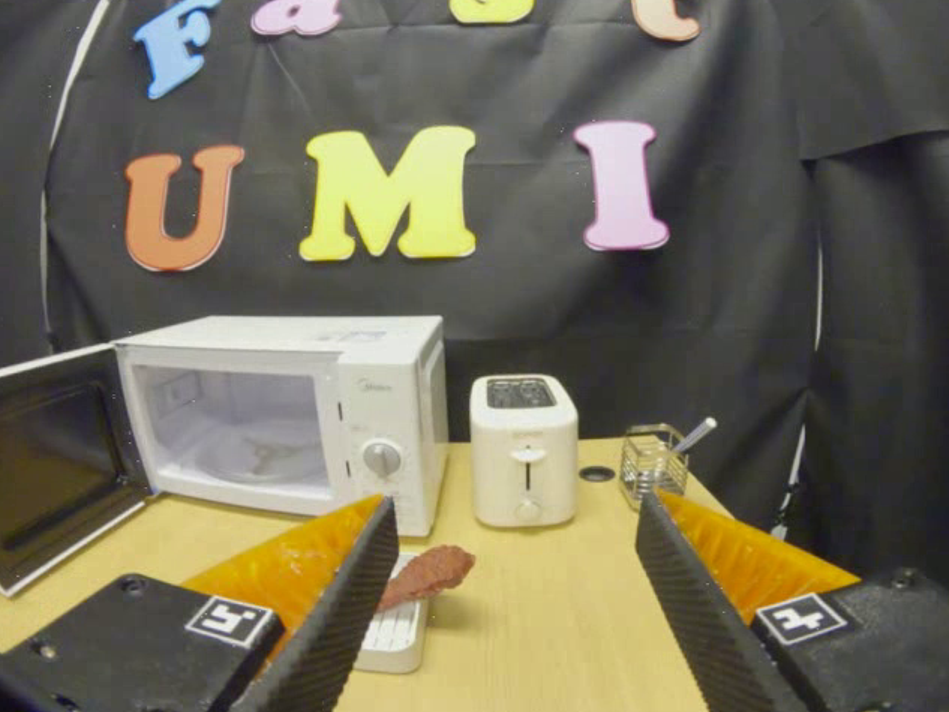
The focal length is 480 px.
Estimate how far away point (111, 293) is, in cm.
81.6
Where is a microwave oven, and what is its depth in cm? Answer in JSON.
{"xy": [258, 412], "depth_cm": 75.0}
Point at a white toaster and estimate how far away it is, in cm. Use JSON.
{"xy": [517, 402], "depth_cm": 60.0}
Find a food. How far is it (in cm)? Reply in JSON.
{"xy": [431, 574], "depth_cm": 33.3}
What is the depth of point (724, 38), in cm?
87.4
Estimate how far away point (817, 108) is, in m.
0.791
